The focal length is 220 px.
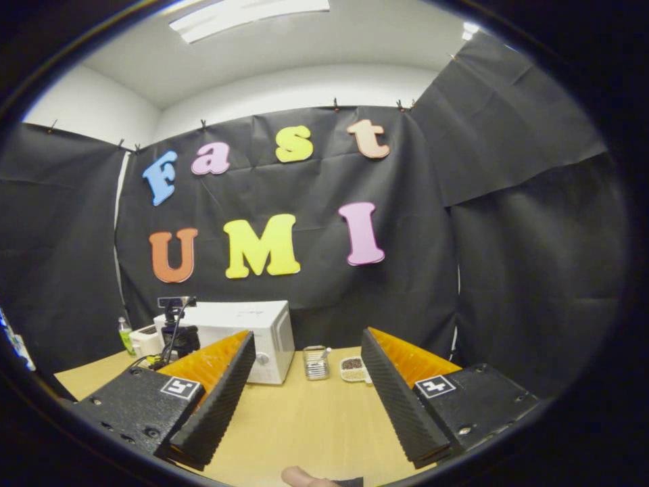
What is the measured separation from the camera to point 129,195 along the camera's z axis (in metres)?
0.886

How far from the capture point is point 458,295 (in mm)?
907

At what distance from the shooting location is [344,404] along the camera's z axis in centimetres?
39.9

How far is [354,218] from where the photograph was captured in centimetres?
92.6

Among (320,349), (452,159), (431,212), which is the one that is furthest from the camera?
(431,212)

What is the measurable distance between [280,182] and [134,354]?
3.563 feet

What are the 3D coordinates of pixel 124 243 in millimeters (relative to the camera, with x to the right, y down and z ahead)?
(-1147, -11, 855)

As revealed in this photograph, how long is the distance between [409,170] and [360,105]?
56.6 cm

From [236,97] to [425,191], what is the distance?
5.995 feet

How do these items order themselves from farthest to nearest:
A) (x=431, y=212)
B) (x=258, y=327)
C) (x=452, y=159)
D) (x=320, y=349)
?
1. (x=431, y=212)
2. (x=452, y=159)
3. (x=320, y=349)
4. (x=258, y=327)

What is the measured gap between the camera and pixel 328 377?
1.783ft

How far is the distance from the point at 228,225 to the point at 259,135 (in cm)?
56.6

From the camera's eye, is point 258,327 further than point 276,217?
No

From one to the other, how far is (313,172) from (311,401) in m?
1.006

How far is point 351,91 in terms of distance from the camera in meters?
1.111

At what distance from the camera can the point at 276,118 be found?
0.995 m

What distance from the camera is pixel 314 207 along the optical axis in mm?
951

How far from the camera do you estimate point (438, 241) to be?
3.039 ft

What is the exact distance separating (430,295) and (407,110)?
1.190m

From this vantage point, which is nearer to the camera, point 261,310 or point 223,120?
point 261,310

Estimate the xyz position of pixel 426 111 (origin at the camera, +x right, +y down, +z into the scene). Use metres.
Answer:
(0.572, -0.789, 0.864)

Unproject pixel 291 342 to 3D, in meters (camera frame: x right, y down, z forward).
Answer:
(-0.113, 0.418, 0.724)
